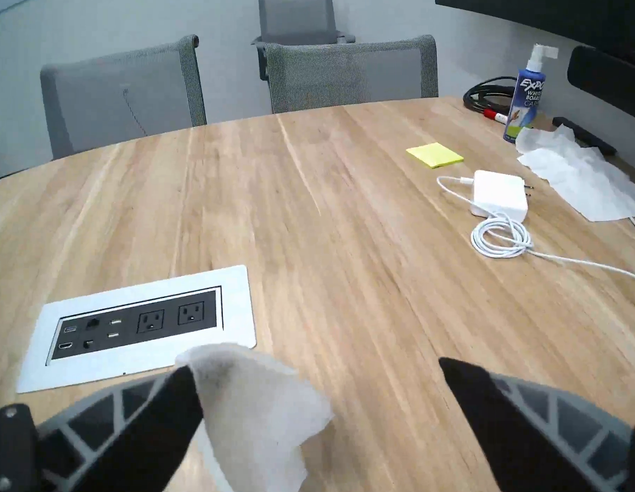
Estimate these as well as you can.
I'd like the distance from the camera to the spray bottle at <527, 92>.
Estimated at 60 centimetres.
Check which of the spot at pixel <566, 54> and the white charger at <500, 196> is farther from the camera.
It would be the spot at pixel <566, 54>.
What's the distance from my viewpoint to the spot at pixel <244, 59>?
Approximately 224 centimetres.
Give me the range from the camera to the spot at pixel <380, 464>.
23 centimetres from the camera.
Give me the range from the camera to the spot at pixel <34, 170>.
69 centimetres from the camera.
